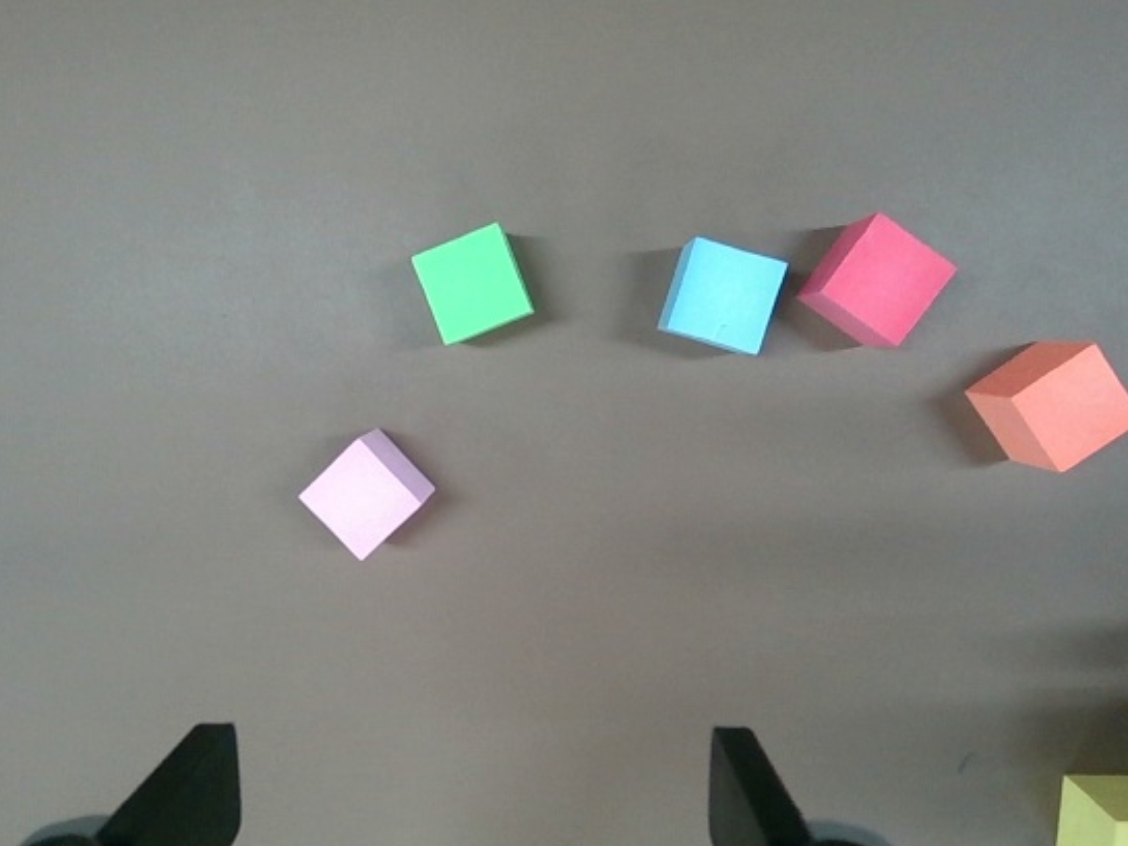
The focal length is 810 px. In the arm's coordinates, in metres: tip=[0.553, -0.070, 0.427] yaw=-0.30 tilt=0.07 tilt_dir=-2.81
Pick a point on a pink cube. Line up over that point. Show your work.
Pink cube: at (878, 280)
Going straight down, the gripper lands at: (541, 480)
Gap right in the picture ~ 0.217 m
Gap up in the picture ~ 0.132 m
Picture right, in the arm's axes = (cos(yaw), sin(yaw)) = (cos(-0.30), sin(-0.30)) = (0.955, -0.296)
Picture up, in the arm's axes = (-sin(yaw), cos(yaw)) = (0.296, 0.955)
Move = gap right * picture right + gap up * picture up = 0.217 * (0.955, -0.296) + 0.132 * (0.296, 0.955) = (0.246, 0.062) m
New position = tip + move = (0.553, -0.070) + (0.246, 0.062) = (0.799, -0.008) m
Length of the move = sqrt(0.246**2 + 0.062**2) = 0.254 m
Lined up before moving (within 0.02 m)? 0.254 >= 0.02, so no
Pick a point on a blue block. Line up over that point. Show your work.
Blue block: at (727, 286)
Going straight down, the gripper lands at: (541, 480)
Gap right in the picture ~ 0.122 m
Gap up in the picture ~ 0.131 m
Picture right, in the arm's axes = (cos(yaw), sin(yaw)) = (cos(-0.30), sin(-0.30)) = (0.955, -0.296)
Picture up, in the arm's axes = (-sin(yaw), cos(yaw)) = (0.296, 0.955)
Move = gap right * picture right + gap up * picture up = 0.122 * (0.955, -0.296) + 0.131 * (0.296, 0.955) = (0.155, 0.089) m
New position = tip + move = (0.553, -0.070) + (0.155, 0.089) = (0.708, 0.019) m
Length of the move = sqrt(0.155**2 + 0.089**2) = 0.179 m
Lined up before moving (within 0.02 m)? 0.179 >= 0.02, so no
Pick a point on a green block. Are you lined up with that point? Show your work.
Green block: at (468, 276)
Going straight down, the gripper lands at: (541, 480)
Gap right in the picture ~ -0.042 m
Gap up in the picture ~ 0.141 m
Picture right, in the arm's axes = (cos(yaw), sin(yaw)) = (cos(-0.30), sin(-0.30)) = (0.955, -0.296)
Picture up, in the arm's axes = (-sin(yaw), cos(yaw)) = (0.296, 0.955)
Move = gap right * picture right + gap up * picture up = -0.042 * (0.955, -0.296) + 0.141 * (0.296, 0.955) = (0.002, 0.147) m
New position = tip + move = (0.553, -0.070) + (0.002, 0.147) = (0.555, 0.077) m
Length of the move = sqrt(0.002**2 + 0.147**2) = 0.147 m
Lined up (within 0.02 m)? 0.147 >= 0.02, so no
